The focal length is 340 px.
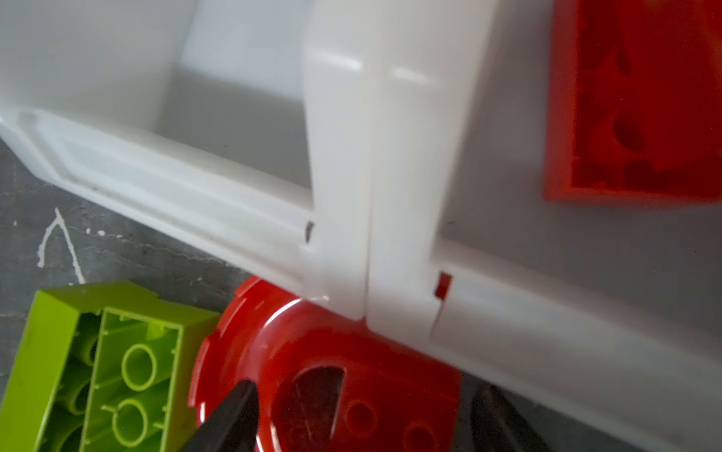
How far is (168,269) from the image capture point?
0.453ft

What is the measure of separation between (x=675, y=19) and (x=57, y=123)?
5.79 inches

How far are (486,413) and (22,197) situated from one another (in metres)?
0.209

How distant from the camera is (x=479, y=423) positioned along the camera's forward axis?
92mm

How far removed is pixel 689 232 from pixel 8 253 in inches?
10.33

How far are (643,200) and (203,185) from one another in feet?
0.340

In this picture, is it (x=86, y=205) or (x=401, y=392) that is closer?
(x=401, y=392)

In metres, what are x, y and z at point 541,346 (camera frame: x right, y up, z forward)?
(0.035, -0.022, 0.066)

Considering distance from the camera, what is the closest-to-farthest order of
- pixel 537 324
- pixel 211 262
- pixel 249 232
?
pixel 537 324 < pixel 249 232 < pixel 211 262

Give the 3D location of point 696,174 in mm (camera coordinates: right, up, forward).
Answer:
(73, 11, 72)

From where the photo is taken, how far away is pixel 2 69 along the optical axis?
0.295ft

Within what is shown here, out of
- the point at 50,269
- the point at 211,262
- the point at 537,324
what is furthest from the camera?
the point at 50,269

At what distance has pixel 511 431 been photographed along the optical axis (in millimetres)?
75

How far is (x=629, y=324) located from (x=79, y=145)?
13.5cm

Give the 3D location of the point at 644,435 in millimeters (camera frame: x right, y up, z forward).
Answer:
(56, -39, 69)

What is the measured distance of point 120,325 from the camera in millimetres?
119

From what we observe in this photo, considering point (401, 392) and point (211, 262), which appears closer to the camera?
point (401, 392)

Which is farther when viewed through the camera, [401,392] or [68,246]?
[68,246]

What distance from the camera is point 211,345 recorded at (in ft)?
0.365

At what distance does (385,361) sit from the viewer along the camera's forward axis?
9.8 cm

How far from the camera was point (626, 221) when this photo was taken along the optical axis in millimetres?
95

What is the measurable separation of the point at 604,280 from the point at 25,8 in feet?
0.575

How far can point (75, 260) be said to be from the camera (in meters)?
0.150
